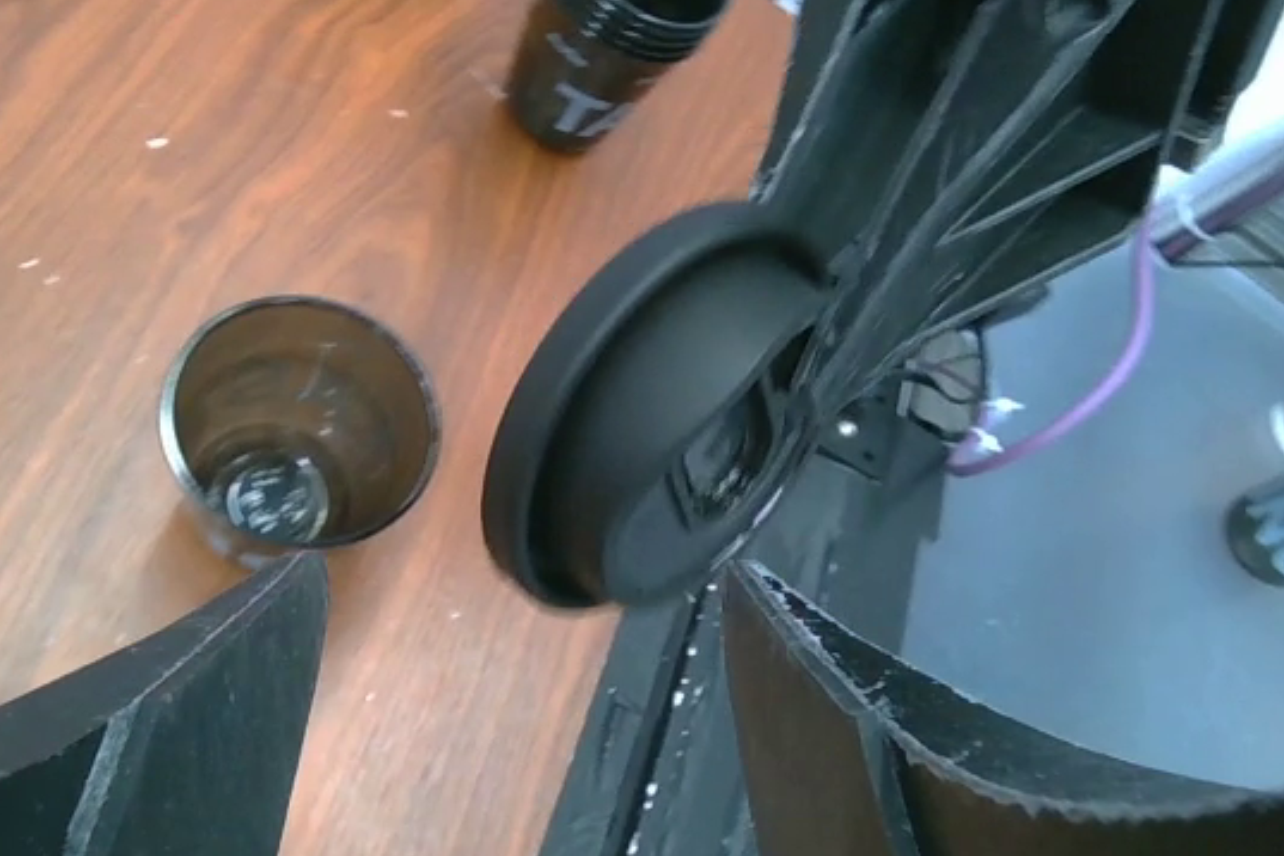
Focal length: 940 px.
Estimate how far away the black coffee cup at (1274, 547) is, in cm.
62.1
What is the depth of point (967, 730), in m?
0.083
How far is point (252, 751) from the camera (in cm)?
11.4
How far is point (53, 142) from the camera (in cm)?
40.0
